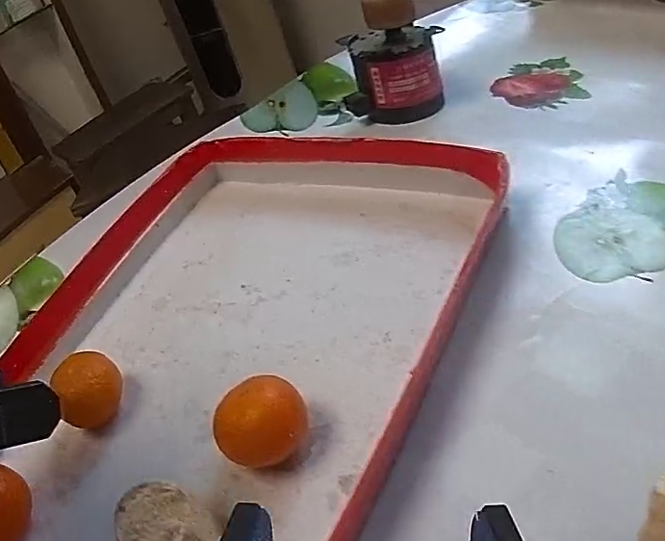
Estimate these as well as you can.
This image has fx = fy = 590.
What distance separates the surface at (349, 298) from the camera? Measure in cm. 27.3 cm
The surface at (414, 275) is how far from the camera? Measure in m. 0.273 m
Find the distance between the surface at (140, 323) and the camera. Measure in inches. 11.9 in
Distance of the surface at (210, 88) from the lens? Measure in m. 2.029 m
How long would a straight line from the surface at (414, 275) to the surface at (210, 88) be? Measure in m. 1.935 m
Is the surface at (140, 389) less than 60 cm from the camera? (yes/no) yes
